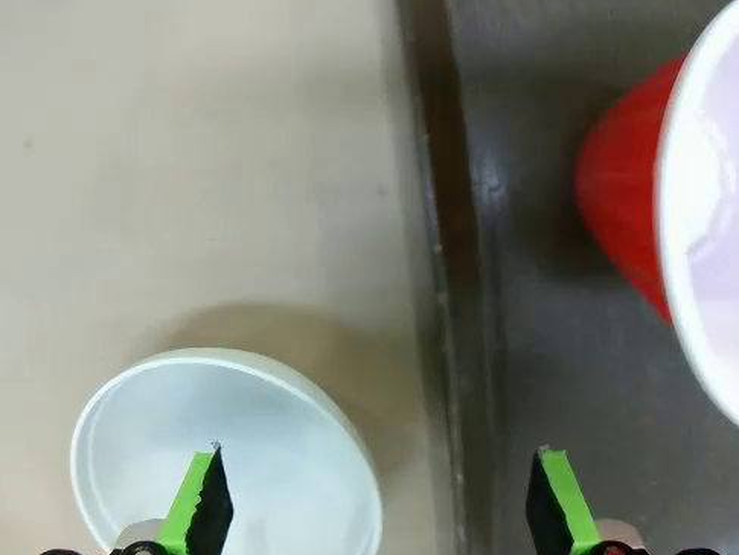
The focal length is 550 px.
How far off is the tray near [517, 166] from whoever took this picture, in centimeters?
It's 19 cm away.
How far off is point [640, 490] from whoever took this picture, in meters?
Depth: 0.21 m.
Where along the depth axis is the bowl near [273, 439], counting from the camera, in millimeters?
216 mm, roughly.
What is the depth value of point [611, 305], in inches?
I'd say 8 in.
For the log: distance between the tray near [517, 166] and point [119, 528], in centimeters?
Estimated: 20 cm.
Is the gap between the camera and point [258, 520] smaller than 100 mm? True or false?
false
